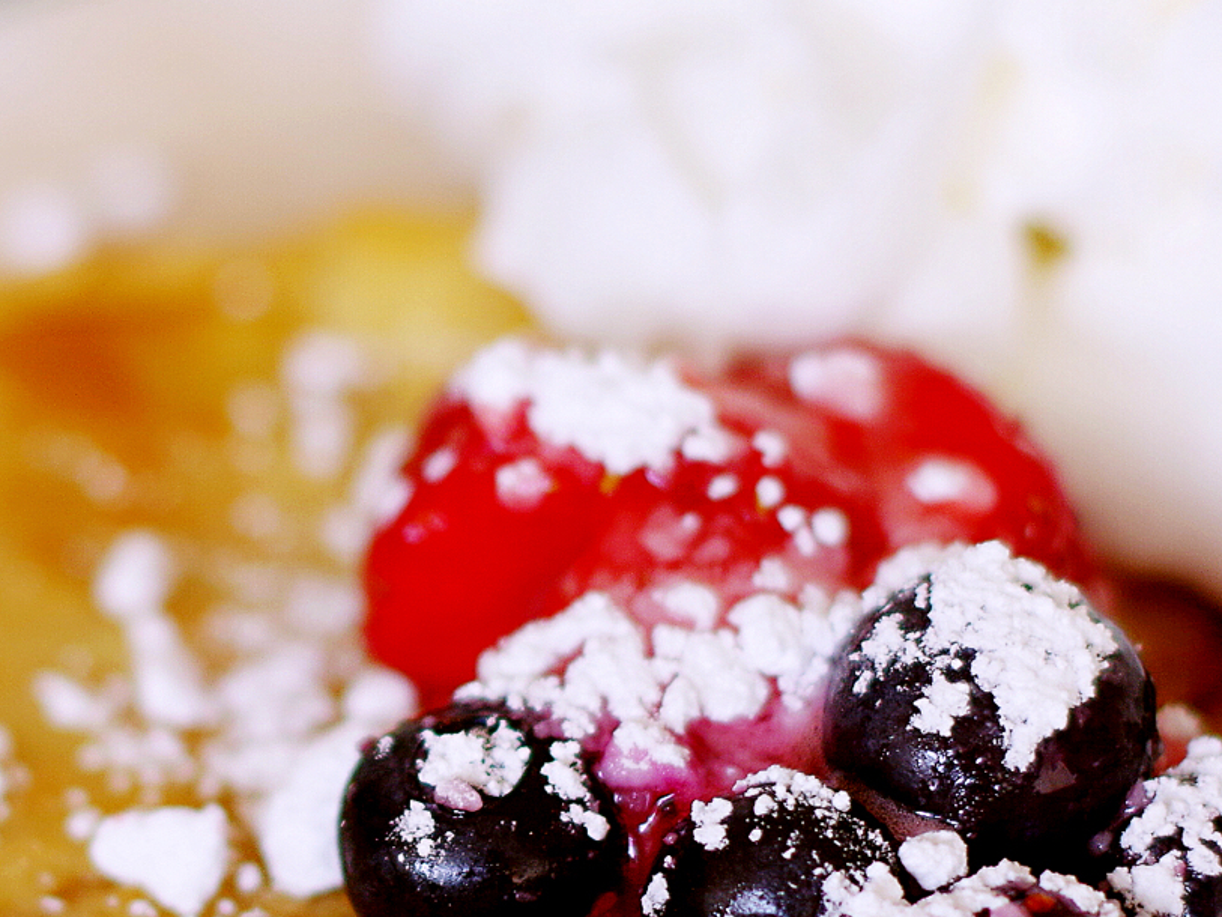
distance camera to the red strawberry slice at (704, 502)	164 millimetres
